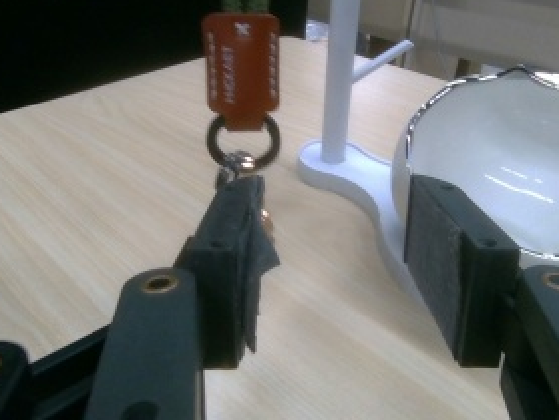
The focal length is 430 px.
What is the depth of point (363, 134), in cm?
40.5
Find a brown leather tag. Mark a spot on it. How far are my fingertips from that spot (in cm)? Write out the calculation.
Where the fingertips would meet: pixel (329, 206), depth ≈ 11.2 cm
Brown leather tag: pixel (241, 66), depth ≈ 13.9 cm
Ahead = object depth - fingertip depth = 13.9 - 11.2 = 2.7 cm
Right of the fingertips ≈ -2.6 cm
Down from the fingertips ≈ -4.3 cm
Distance = sqrt(ahead^2 + right^2 + down^2) = sqrt(2.7^2 + (-2.6)^2 + (-4.3)^2) = 5.7 cm
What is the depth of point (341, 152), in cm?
34.2
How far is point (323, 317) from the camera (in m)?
0.239
